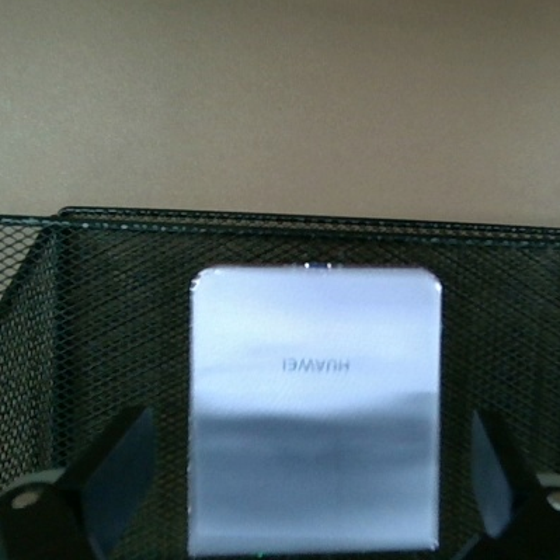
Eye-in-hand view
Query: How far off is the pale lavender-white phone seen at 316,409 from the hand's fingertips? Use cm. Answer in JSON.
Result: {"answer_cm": 1.3}
